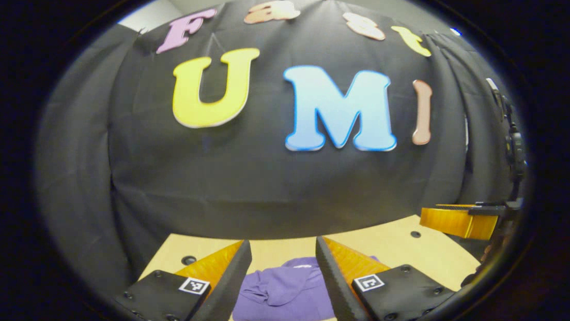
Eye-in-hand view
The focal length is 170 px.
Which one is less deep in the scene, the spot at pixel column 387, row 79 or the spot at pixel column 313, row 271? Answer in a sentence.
The spot at pixel column 313, row 271 is in front.

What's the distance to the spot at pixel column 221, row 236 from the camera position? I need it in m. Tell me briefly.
Close to 0.593 m.

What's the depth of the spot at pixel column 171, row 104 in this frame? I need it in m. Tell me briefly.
Looks like 0.563 m.

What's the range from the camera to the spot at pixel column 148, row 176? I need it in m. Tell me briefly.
Approximately 0.593 m.

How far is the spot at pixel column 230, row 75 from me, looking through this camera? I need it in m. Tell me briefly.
0.546 m from the camera.

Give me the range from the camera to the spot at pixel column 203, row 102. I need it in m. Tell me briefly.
Estimated at 0.570 m.

